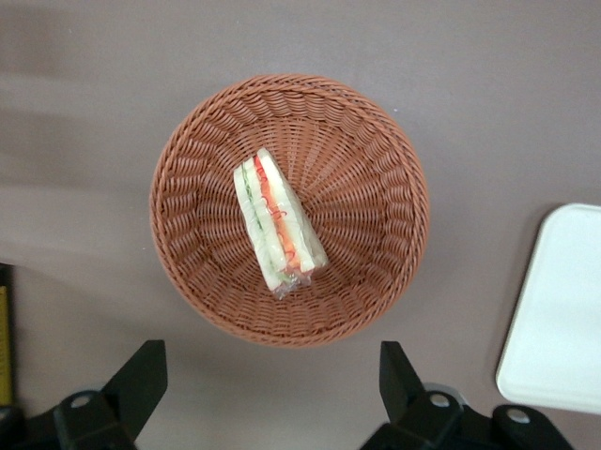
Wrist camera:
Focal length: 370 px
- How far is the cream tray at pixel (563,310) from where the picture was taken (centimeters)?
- Around 44.8 centimeters.
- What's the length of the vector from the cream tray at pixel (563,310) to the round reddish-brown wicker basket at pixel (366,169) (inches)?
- It's about 12.1 inches.
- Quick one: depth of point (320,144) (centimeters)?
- About 39.7 centimeters.
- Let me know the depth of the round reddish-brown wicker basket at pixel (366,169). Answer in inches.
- I'd say 15.9 inches.
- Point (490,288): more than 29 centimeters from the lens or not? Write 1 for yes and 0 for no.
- 1
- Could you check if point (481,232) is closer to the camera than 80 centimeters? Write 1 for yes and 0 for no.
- 1
